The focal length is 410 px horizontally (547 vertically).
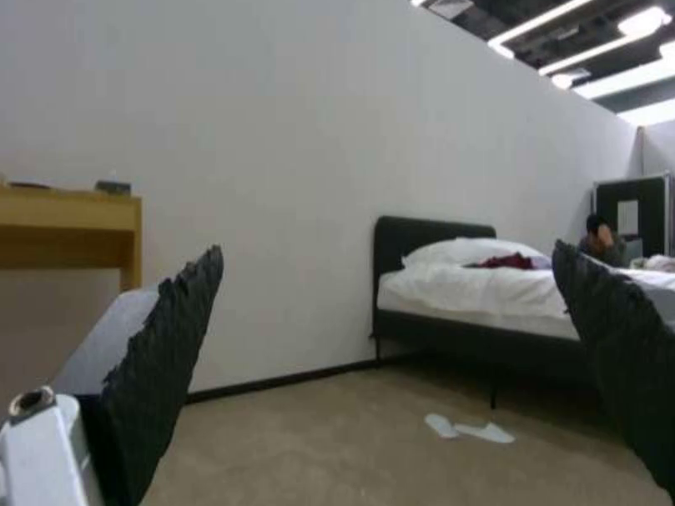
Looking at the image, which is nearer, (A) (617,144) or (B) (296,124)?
(B) (296,124)

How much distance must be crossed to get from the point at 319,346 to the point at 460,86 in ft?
6.51

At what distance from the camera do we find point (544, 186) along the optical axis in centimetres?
402.3

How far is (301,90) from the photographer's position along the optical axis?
251.8 cm

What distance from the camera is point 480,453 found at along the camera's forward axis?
1558mm

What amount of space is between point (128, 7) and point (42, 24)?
355mm

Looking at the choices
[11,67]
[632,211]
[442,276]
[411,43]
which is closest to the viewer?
[11,67]

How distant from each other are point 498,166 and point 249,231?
235.2cm

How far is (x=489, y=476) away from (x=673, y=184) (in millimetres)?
4141

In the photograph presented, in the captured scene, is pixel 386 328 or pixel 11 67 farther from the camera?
pixel 386 328

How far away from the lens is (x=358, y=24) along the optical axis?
276.1cm

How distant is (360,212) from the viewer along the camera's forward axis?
2760 mm

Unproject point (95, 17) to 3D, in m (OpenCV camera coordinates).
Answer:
(-1.109, -0.810, 1.938)

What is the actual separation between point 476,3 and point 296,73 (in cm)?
447.8

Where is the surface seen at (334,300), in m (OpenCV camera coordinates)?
(-0.012, 0.234, 2.655)

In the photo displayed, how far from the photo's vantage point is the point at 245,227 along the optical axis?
2.33m

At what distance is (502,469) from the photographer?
1.44 m

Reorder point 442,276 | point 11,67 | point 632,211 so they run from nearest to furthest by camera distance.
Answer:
point 11,67
point 442,276
point 632,211

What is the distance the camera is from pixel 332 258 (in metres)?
2.64

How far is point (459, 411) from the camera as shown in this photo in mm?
2003

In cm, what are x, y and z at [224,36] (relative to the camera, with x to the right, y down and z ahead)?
(-60.9, -88.5, 226.5)

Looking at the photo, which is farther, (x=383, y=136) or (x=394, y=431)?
(x=383, y=136)

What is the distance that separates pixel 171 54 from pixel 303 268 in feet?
3.66
